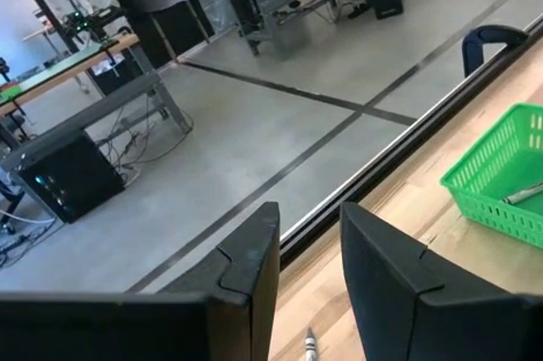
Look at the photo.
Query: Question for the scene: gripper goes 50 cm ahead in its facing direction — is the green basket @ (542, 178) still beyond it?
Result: Nope.
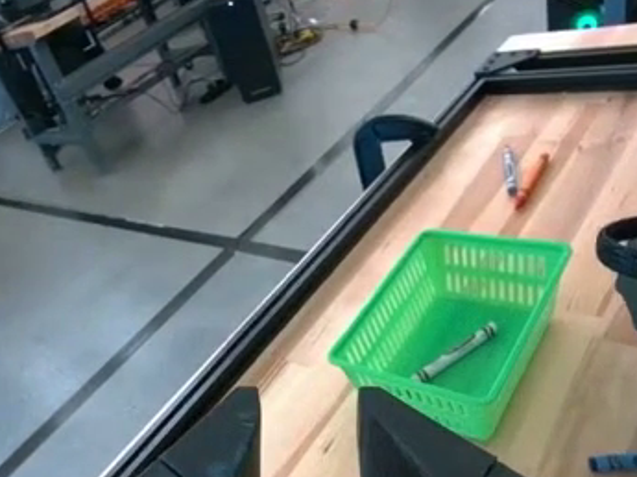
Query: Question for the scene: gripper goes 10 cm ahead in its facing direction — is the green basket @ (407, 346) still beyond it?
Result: Yep.
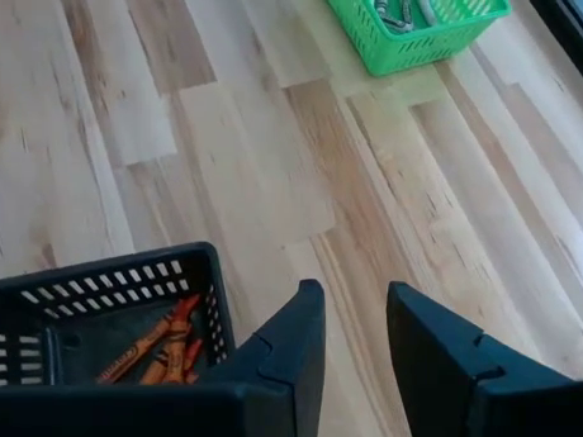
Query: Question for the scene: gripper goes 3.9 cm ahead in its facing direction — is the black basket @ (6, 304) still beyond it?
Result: Yep.
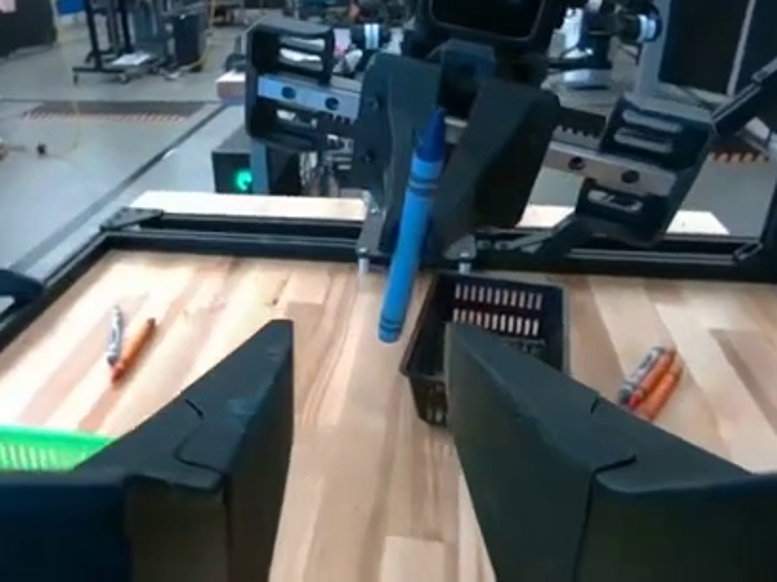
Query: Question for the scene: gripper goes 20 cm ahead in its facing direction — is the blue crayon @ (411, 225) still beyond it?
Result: Nope.
